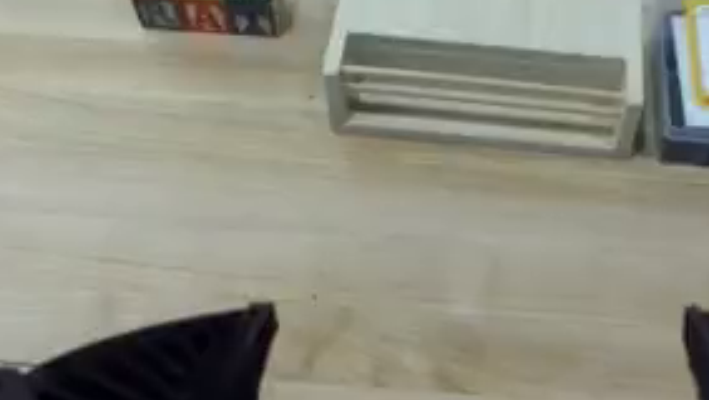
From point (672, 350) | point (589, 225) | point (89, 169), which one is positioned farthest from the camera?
point (89, 169)

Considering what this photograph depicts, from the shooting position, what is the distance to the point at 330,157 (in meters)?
0.56

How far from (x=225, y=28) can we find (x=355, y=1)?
102 millimetres

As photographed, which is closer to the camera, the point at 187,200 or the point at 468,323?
the point at 468,323

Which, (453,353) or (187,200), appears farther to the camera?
(187,200)

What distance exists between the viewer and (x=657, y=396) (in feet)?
1.52

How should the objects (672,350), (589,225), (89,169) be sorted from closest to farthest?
(672,350) < (589,225) < (89,169)

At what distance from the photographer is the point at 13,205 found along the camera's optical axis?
558mm

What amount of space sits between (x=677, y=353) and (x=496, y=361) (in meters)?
0.10

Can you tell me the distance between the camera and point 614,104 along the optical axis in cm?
53.9

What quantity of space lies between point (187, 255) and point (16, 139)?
0.14 m

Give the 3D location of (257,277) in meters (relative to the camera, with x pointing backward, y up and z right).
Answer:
(-0.520, -0.044, -0.052)

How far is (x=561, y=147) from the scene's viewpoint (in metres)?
0.55

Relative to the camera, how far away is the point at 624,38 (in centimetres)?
54.2

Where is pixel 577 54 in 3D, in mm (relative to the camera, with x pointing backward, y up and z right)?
(-536, 86, 132)

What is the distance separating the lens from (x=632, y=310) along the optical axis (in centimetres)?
49.3

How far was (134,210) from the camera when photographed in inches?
21.68

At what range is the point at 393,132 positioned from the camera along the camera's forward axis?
565 millimetres

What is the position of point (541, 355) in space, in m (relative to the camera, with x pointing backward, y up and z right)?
(-0.481, -0.084, 0.100)

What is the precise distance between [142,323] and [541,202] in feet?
0.77

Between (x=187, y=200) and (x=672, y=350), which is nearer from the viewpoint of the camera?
(x=672, y=350)

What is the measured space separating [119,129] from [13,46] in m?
0.10

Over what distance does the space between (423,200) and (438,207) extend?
0.40 inches
